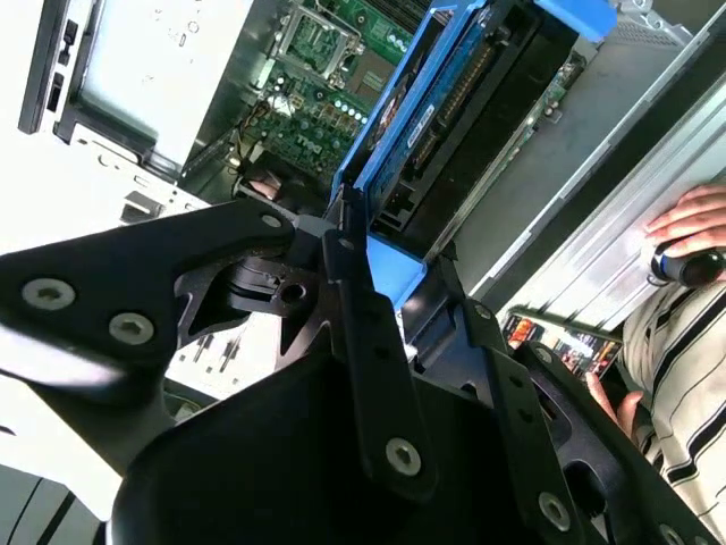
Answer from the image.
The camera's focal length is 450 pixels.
Range to the spot at x=439, y=348?
The spot at x=439, y=348 lies at roughly 125 mm from the camera.
Say the depth of the disk near x=437, y=108.
The depth of the disk near x=437, y=108 is 140 mm.
how far away is the spot at x=469, y=103 from the disk near x=437, y=108
Going straight from the disk near x=437, y=108 to the spot at x=469, y=103 covers 10 mm.
distance from camera to the spot at x=422, y=378?
The range from the camera to the spot at x=422, y=378 is 91 mm.
Distance, the spot at x=433, y=250 to the spot at x=541, y=315?
The distance separating the spot at x=433, y=250 and the spot at x=541, y=315 is roughly 465 mm.
Compute the depth of the spot at x=718, y=420 in camera coordinates.
The spot at x=718, y=420 appears at a camera distance of 605 mm.
Estimate the depth separation of the spot at x=650, y=21 relative to the spot at x=469, y=103.
In this image, the spot at x=650, y=21 is behind the spot at x=469, y=103 by roughly 129 mm.
Depth to the spot at x=541, y=315, please.
As far as I can tell, the spot at x=541, y=315 is 566 mm from the camera.
